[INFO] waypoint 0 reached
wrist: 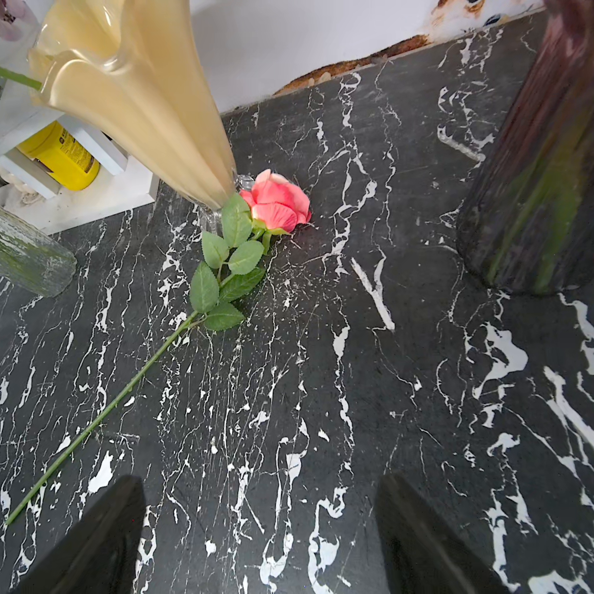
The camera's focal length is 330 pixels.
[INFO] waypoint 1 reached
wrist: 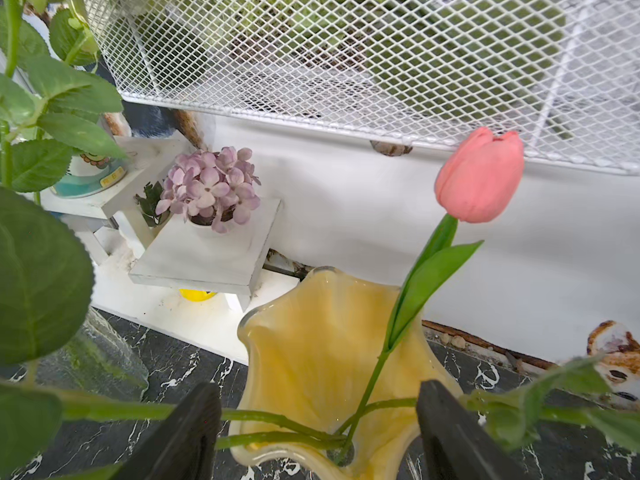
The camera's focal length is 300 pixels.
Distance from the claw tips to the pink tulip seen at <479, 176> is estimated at 11 cm.
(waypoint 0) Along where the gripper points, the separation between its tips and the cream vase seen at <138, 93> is 21 cm.
